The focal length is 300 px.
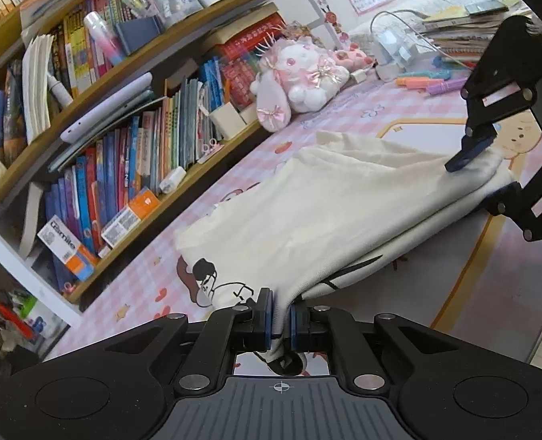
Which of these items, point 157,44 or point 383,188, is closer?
point 383,188

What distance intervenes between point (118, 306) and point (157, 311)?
0.141 metres

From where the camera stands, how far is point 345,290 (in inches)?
8.88

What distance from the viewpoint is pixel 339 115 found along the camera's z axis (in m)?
0.512

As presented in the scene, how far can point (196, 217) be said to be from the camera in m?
0.521

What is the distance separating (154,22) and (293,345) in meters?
0.629

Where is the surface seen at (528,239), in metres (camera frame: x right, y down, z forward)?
(0.161, 0.012, 0.137)

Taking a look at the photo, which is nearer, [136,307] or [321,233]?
[321,233]

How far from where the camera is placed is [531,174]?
185 millimetres

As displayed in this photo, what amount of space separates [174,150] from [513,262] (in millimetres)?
646

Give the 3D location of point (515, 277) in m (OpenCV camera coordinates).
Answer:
(0.158, 0.037, 0.145)

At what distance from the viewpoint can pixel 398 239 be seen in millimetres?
169

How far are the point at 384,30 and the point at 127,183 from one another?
25.04 inches

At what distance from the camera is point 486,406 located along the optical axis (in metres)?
0.042

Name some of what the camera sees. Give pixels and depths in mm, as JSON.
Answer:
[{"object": "pink checked table mat", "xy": [362, 115], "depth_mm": 457}, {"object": "packed bookshelf", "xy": [102, 127], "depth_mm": 515}, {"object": "cream-white T-shirt", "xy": [322, 207], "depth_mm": 296}]

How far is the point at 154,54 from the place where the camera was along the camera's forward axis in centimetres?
55.5

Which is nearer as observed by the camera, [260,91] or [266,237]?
[266,237]

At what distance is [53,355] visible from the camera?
46.9 centimetres
